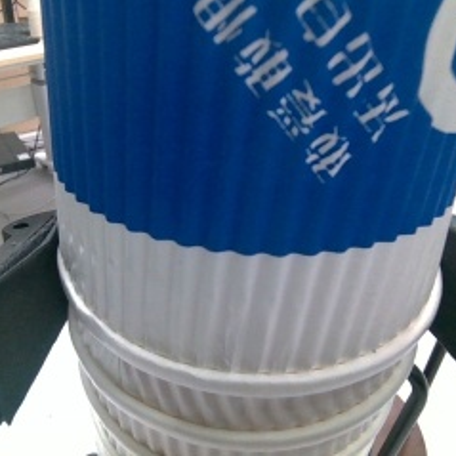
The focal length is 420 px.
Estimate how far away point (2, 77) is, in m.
1.705
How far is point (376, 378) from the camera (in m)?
0.062
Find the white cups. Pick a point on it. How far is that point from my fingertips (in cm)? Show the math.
Where the fingertips would meet: at (237, 254), depth ≈ 11.4 cm
White cups: at (247, 313), depth ≈ 5.0 cm
Forward = object depth - fingertip depth = 5.0 - 11.4 = -6.4 cm
Right of the fingertips ≈ -0.4 cm
Down from the fingertips ≈ 0.3 cm
Distance = √(forward² + right² + down²) = √((-6.4)² + (-0.4)² + 0.3²) = 6.4 cm
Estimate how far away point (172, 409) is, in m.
0.061
